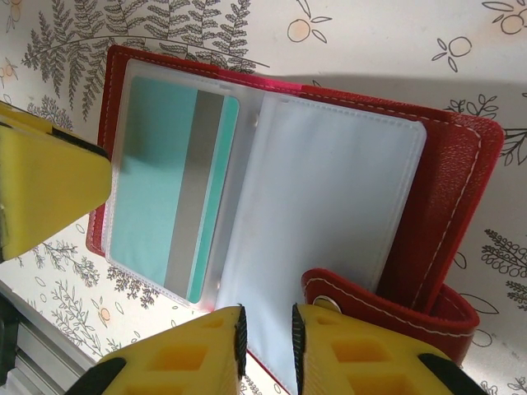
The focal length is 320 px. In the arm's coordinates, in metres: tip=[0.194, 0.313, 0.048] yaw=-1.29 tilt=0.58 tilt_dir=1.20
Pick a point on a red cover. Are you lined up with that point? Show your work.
Red cover: pixel (464, 143)
Going straight down, the gripper lands at: (292, 298)
Offset right in the image ≈ 0.049 m
Offset up in the image ≈ 0.049 m
Image right, in the arm's axes = (cos(yaw), sin(yaw)) = (cos(-1.29), sin(-1.29)) = (0.277, -0.961)
Image up, in the arm's axes = (-sin(yaw), cos(yaw)) = (0.961, 0.277)
Move = offset right · image right + offset up · image up = 0.049 · (0.277, -0.961) + 0.049 · (0.961, 0.277) = (0.061, -0.034) m
Goal = tip + move = (0.194, 0.313) + (0.061, -0.034) = (0.255, 0.279) m
Distance to move = √(0.061² + (-0.034)²) = 0.070 m
Lined up (within 0.02 m)? 0.070 ≥ 0.02, so no
